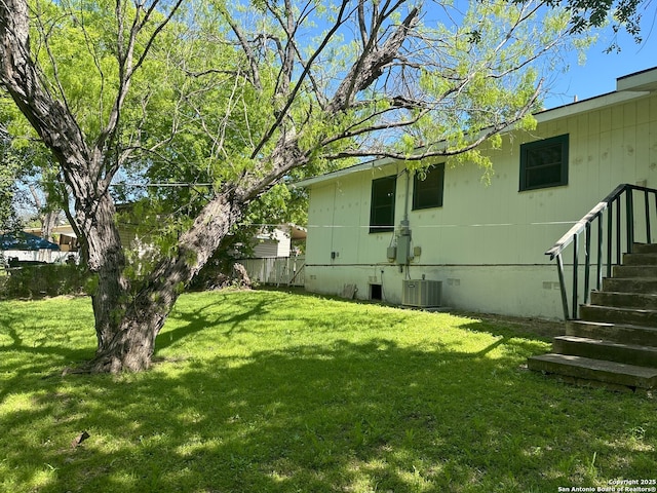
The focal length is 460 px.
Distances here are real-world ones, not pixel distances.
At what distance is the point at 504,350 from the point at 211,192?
4.15 meters

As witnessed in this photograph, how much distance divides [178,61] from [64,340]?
14.8 ft

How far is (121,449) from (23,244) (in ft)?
52.3

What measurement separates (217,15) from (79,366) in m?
5.23

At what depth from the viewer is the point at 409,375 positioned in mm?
4660

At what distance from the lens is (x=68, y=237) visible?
33.3 meters

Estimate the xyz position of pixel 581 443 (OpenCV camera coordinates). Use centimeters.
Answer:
(159, 124, 289)

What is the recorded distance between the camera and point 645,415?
10.6 ft

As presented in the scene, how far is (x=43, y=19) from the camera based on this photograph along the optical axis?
649cm

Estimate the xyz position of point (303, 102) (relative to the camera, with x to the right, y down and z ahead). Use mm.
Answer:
(-366, -2101, 6703)

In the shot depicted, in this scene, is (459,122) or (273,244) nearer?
(459,122)

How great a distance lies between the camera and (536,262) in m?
8.06

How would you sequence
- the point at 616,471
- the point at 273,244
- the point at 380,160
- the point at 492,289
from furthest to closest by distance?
the point at 273,244 → the point at 380,160 → the point at 492,289 → the point at 616,471

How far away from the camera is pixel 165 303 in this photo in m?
5.17

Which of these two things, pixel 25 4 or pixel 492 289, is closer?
pixel 25 4

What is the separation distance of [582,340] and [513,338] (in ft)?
5.96

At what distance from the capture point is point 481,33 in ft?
21.2

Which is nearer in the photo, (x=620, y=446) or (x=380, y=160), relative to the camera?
(x=620, y=446)

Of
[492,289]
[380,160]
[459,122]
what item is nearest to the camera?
[459,122]

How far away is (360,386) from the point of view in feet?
14.3

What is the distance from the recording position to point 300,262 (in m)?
15.9

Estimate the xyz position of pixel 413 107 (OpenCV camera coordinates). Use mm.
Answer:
(1205, -1980, 6551)

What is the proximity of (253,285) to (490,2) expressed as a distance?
11840 millimetres
